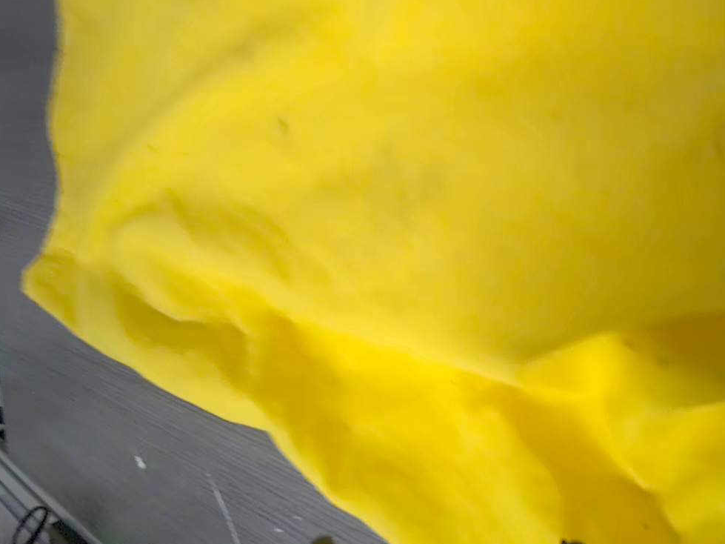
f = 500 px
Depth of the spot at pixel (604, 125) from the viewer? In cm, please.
12.8

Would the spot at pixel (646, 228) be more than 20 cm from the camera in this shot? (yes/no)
No.

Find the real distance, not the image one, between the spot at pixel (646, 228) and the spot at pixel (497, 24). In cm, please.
6.9

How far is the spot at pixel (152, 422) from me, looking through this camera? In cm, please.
39.5

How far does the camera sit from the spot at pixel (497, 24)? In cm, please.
13.9

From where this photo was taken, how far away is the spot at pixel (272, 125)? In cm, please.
21.5

